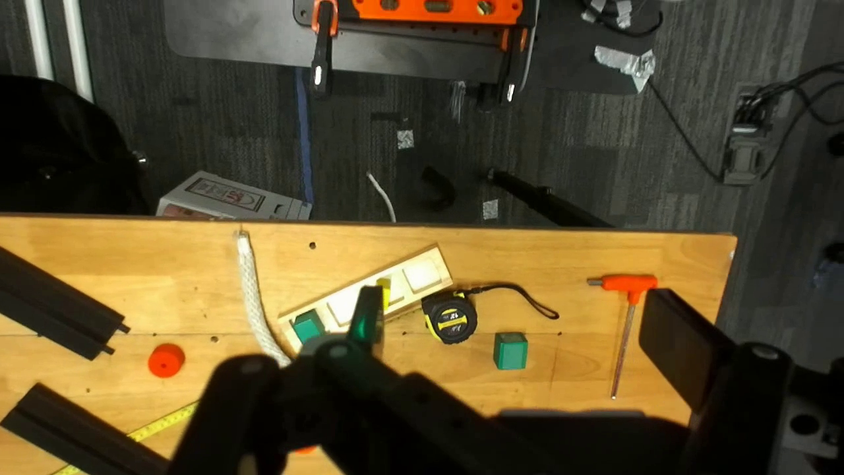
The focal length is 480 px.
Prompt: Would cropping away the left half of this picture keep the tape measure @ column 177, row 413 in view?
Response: No.

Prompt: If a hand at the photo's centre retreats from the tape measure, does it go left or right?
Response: Right.

